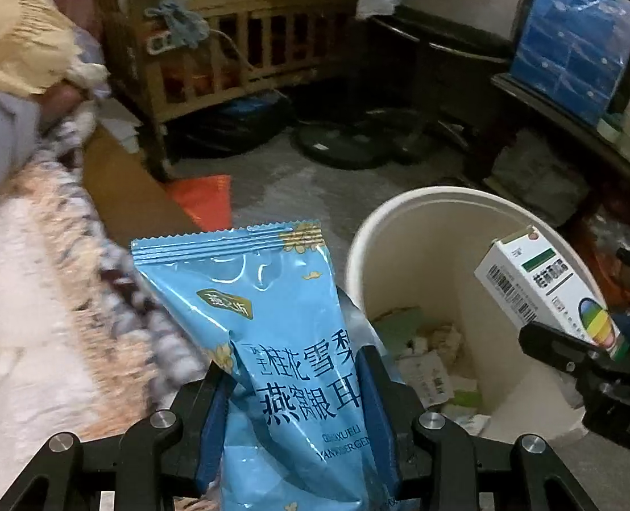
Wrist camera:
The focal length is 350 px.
The surface at x=304, y=333 appears at a camera distance of 4 inches.
Looking at the surface at x=295, y=202 and the surface at x=94, y=151, the camera sits closer to the surface at x=94, y=151.
The surface at x=293, y=0 sits 34 inches from the camera.
The range from the camera to the surface at x=111, y=397 is 7 inches.
The surface at x=111, y=344 lies at roughly 7 inches from the camera.
Going straight from the surface at x=199, y=385 to the surface at x=111, y=397 covers 5 inches.
Along the camera's viewing axis, the surface at x=199, y=385 is 3 inches out.
